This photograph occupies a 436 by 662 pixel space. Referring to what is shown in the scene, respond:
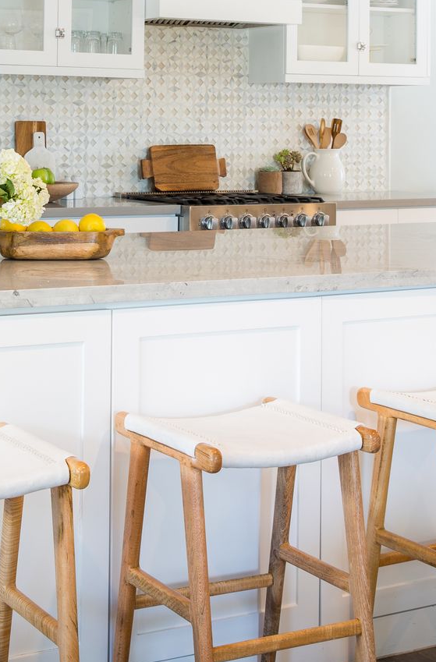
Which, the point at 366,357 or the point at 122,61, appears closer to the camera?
the point at 366,357

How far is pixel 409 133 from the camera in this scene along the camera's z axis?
20.1ft

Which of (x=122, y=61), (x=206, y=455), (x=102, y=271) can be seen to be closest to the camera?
(x=206, y=455)

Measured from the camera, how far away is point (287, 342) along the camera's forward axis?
8.34 feet

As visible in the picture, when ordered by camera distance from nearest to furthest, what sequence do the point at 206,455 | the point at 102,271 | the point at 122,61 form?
1. the point at 206,455
2. the point at 102,271
3. the point at 122,61

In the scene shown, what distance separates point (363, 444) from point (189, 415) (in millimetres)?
455

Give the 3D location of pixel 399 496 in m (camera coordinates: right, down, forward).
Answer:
(0.44, 0.39, 2.74)

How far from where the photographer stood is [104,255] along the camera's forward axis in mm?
2686

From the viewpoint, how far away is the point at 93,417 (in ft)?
7.69

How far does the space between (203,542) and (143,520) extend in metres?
0.41

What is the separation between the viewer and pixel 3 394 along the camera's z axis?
2247 mm

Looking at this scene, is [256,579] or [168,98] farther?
[168,98]

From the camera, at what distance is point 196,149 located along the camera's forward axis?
5.52m

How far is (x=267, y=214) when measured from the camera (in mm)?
4983

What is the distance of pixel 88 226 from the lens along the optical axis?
2675 mm

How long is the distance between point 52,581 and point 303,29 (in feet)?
12.0

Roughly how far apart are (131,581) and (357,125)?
4130mm

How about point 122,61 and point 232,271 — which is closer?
point 232,271

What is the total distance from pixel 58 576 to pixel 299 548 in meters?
0.77

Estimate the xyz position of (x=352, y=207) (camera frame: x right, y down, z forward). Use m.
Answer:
(0.63, -0.58, 5.27)

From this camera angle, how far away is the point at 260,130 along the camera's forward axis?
5752 millimetres

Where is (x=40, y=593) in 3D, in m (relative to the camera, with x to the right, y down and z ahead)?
(-0.36, 0.53, 2.35)

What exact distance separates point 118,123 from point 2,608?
3.53m
